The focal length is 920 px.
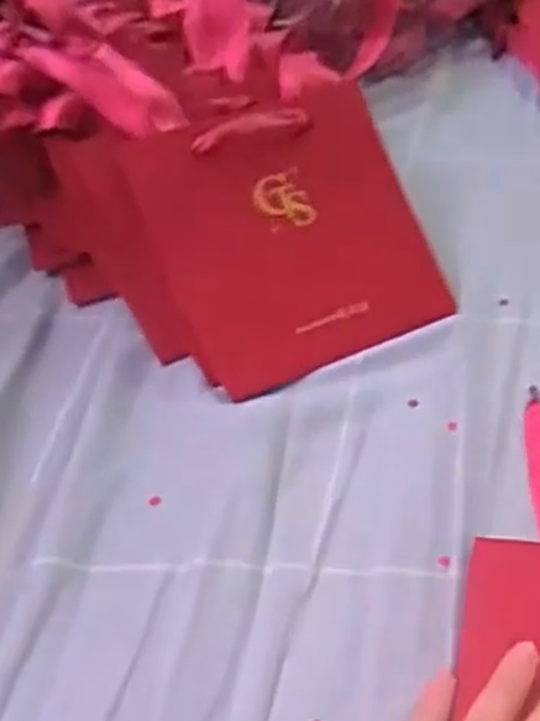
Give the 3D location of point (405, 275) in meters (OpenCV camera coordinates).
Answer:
(0.074, -0.046, 0.498)

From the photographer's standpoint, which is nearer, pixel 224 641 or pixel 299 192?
pixel 224 641

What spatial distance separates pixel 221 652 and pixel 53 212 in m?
0.28

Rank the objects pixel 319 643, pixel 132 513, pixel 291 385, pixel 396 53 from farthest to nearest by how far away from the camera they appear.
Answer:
pixel 396 53
pixel 291 385
pixel 132 513
pixel 319 643

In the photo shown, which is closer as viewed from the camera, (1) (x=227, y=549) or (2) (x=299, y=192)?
(1) (x=227, y=549)

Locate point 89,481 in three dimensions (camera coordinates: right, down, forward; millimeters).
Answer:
(-82, 57, 437)

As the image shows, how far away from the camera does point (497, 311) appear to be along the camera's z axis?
49.9cm

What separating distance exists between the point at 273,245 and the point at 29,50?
158 mm

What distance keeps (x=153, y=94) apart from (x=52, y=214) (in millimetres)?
94

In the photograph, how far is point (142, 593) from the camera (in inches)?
15.33

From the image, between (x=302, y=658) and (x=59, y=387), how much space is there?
198 millimetres

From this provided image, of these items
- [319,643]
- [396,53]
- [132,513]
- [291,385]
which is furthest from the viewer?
[396,53]

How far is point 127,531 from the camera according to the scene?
16.32 inches

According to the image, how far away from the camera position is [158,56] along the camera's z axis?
1.790ft

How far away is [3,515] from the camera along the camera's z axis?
0.42 meters

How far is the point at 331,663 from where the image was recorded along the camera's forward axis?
0.36m

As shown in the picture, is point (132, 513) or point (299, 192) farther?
point (299, 192)

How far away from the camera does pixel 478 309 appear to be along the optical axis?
0.50 meters

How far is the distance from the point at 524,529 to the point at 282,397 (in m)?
0.14

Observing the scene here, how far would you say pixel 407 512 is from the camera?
407mm

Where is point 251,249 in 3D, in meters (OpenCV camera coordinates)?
(-0.008, -0.056, 0.484)

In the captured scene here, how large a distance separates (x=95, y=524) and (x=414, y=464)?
0.482ft

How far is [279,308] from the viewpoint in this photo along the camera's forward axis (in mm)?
481
